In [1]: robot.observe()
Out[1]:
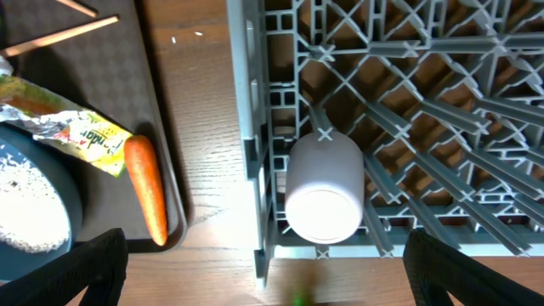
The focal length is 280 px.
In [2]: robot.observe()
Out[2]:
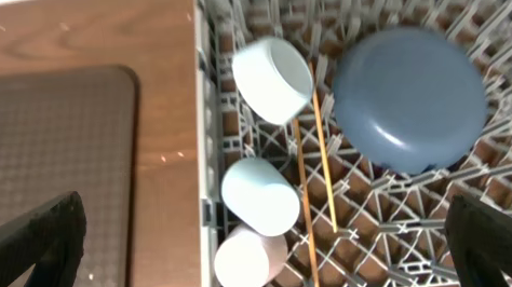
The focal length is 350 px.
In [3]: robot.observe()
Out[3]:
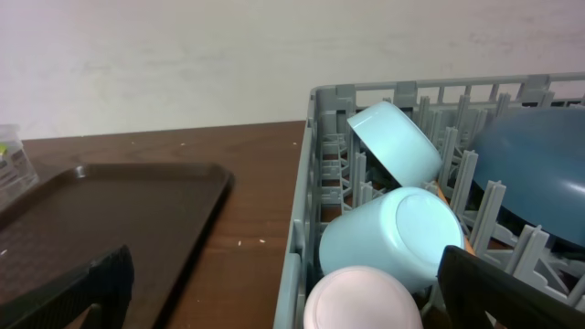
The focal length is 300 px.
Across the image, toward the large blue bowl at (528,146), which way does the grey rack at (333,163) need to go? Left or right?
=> right
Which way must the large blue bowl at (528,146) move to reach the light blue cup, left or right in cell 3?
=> left
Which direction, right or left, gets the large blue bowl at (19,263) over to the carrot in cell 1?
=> right
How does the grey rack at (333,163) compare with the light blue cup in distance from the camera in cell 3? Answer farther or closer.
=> farther
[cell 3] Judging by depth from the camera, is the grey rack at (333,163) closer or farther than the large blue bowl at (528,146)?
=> farther
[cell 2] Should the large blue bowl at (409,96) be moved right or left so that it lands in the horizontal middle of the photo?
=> left
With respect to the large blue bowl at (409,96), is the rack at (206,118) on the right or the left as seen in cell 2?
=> left
